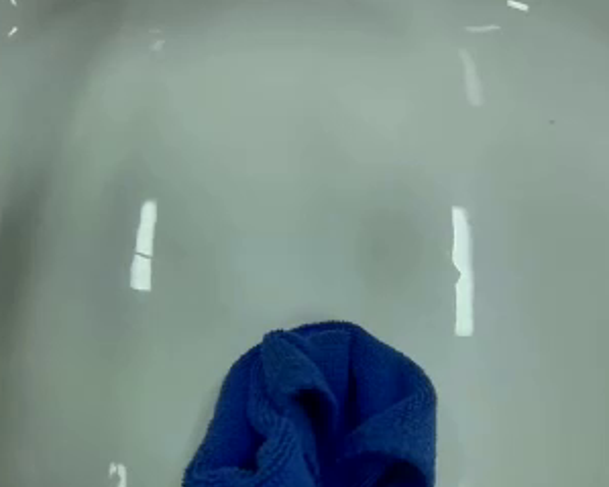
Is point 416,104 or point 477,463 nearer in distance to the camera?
point 477,463

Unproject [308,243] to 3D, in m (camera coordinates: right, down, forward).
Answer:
(0.002, 0.000, 0.134)

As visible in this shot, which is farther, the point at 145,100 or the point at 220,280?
the point at 145,100

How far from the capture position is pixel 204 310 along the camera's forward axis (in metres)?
0.123

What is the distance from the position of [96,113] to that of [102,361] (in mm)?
152

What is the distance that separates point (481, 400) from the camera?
10.6cm

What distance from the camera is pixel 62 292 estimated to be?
0.420 feet

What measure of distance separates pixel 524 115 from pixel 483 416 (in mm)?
175

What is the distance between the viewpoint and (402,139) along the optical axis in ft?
0.513

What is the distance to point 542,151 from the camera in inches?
6.23

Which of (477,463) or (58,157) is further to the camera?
(58,157)

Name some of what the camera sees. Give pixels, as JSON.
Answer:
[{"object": "bunched blue cloth", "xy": [318, 424]}]

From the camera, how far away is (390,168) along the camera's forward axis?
14.9cm

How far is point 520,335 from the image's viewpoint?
116 millimetres

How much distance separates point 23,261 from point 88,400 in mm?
89

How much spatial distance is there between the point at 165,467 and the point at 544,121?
0.278 meters

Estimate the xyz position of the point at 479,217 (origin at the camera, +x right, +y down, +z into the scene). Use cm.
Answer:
(8.2, -1.6, 13.9)

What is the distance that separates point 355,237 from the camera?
5.29 inches
